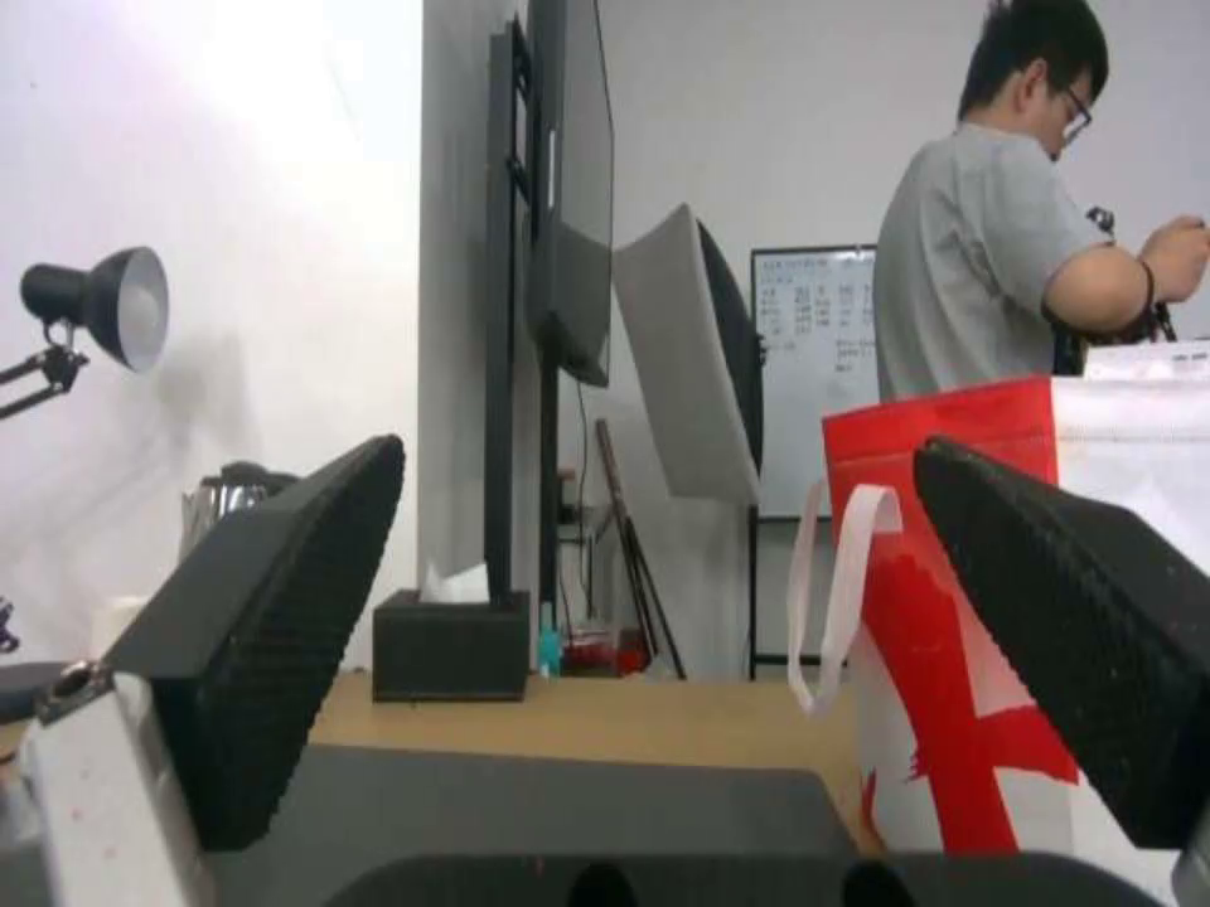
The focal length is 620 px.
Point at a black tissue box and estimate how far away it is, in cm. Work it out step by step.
Pixel: (455, 653)
Edge pixels: (373, 645), (530, 645)
Span in the image = 530 - 373 = 157 px
Real span: about 20.6 cm
Distance = focal length * real span / span in the image = 620 * 20.6 / 157 = 81.4 cm
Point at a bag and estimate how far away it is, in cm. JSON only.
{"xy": [968, 772], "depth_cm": 34.7}
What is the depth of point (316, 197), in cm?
93.3
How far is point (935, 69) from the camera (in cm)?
294.8
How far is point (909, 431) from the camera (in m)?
0.374
